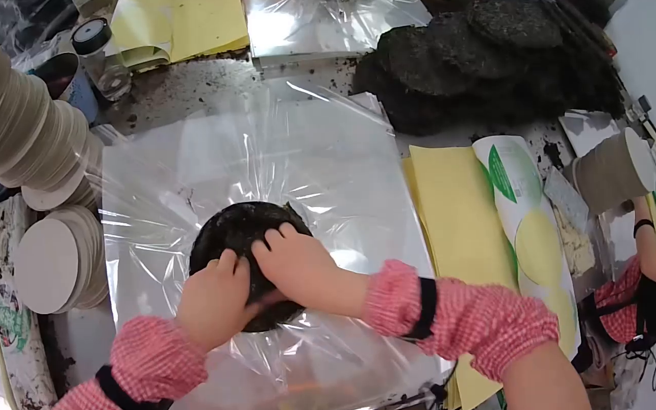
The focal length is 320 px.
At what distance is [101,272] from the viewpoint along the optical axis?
38.6 centimetres

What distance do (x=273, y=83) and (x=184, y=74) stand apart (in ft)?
0.626

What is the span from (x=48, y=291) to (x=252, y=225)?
13.31 inches

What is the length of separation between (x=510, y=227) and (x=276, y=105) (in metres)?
0.497

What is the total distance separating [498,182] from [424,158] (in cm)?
17.3

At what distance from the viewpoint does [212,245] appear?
0.402 meters

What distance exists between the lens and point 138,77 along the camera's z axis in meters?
0.550

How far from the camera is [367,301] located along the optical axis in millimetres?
321

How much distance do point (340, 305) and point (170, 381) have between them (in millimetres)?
201

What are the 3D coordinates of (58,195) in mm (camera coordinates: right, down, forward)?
(-407, -25, 351)

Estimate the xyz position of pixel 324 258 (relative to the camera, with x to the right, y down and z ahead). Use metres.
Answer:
(-0.004, 0.063, 0.368)

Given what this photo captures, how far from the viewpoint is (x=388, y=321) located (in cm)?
30.7

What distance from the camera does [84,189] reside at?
1.320 feet

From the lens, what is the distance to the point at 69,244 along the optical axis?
339 mm

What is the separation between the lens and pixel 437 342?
28.7 centimetres

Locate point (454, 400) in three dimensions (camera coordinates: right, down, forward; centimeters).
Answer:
(24.3, 34.6, 46.0)

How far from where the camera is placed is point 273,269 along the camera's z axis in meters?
0.366

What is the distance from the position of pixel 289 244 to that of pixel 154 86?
460 millimetres
